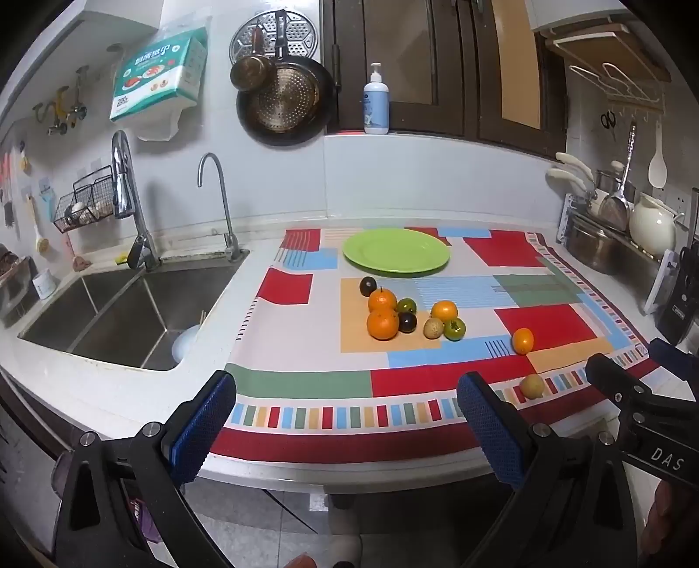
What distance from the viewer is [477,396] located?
8.8 cm

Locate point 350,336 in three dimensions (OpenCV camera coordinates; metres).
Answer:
(0.005, 0.051, 0.340)

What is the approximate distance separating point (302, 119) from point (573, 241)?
0.78 meters

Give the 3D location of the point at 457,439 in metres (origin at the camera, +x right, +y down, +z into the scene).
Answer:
(0.104, 0.134, 0.211)

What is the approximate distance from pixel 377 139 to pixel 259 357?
20.50 inches

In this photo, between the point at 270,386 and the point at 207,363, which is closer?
the point at 270,386

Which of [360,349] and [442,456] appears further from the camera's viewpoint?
[360,349]

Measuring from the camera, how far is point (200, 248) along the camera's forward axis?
0.64 metres

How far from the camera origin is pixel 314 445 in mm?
215

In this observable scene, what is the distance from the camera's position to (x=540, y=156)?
579 millimetres

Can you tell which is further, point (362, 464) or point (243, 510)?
point (243, 510)

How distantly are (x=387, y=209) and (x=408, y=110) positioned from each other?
0.903 feet

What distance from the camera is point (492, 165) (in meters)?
0.56

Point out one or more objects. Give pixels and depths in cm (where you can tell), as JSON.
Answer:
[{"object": "brownish fruit", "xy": [433, 328], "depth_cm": 32.2}, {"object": "steel sink", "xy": [114, 315]}, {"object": "patterned cloth", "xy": [546, 326], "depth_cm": 33.3}, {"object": "cream jug", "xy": [653, 227]}, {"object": "yellowish fruit", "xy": [532, 386], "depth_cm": 22.8}, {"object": "soap bottle", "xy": [376, 103], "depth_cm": 49.2}]

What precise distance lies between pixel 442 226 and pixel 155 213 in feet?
2.63

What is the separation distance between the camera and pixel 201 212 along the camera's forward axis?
0.62m

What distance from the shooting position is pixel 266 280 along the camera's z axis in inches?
17.35

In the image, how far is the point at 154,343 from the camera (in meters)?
0.61
